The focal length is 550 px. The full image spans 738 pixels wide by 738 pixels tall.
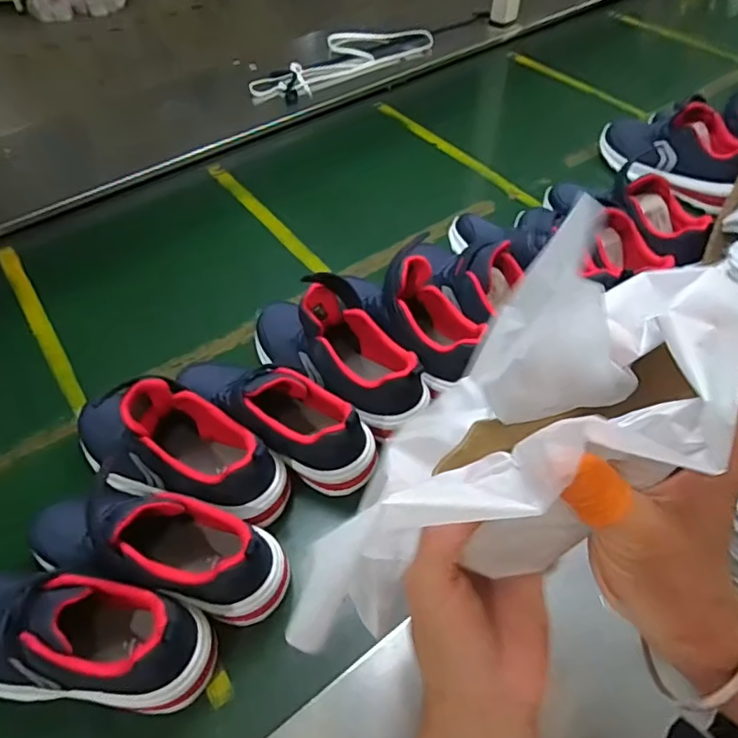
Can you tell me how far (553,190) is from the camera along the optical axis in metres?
0.785

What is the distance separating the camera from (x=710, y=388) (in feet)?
0.631

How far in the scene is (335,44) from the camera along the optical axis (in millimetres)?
1091

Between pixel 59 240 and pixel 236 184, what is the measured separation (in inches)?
10.88

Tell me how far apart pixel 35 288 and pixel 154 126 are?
0.474 m

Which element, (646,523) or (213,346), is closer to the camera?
(646,523)

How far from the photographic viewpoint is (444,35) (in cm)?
118.2

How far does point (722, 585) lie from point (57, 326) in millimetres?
747

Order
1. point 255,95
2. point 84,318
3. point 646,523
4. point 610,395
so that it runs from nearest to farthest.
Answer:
1. point 646,523
2. point 610,395
3. point 84,318
4. point 255,95

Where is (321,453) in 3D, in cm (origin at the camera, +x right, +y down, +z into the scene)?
(-4.5, 8.1, 53.0)

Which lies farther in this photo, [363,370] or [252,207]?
[252,207]

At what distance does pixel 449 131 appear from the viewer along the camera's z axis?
1633 millimetres

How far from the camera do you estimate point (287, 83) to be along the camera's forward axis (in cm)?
99.7

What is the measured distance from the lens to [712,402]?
18.8cm

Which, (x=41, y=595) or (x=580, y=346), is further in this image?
(x=41, y=595)

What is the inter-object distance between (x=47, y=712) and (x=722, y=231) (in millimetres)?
723

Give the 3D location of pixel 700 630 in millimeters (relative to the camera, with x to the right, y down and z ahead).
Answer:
(130, 102, 217)

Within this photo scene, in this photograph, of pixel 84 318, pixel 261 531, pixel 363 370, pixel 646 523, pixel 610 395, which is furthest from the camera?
pixel 84 318

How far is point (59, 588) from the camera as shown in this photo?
42.1 centimetres

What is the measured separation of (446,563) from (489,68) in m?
1.236

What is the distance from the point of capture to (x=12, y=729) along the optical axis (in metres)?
0.444

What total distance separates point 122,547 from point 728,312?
0.420 meters

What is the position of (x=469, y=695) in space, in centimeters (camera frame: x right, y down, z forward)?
(4.4, 14.2, 24.1)
